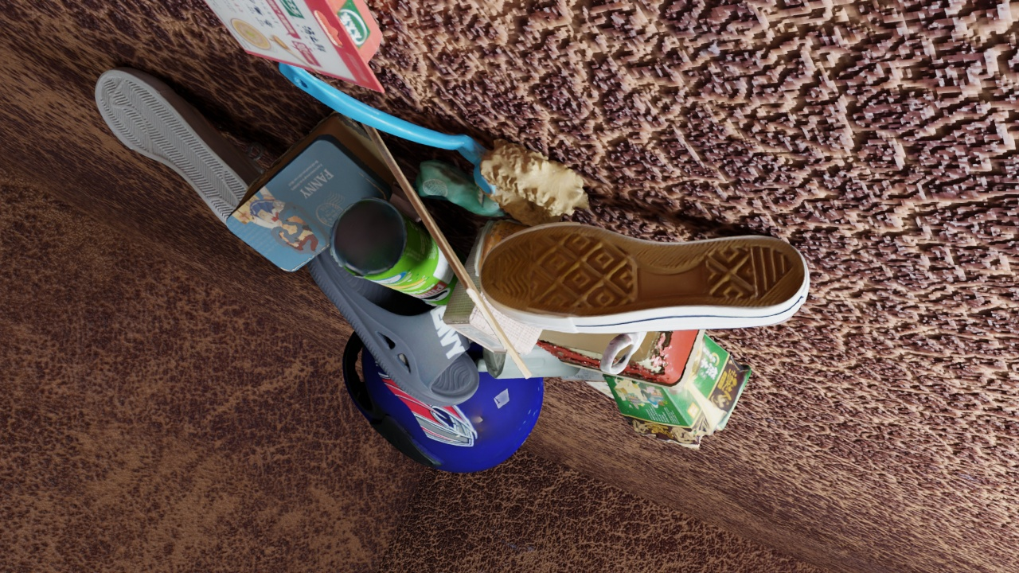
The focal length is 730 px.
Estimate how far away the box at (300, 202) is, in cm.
69.2
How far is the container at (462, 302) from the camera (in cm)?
74.6
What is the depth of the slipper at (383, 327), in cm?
85.7
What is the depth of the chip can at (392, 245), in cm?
72.0
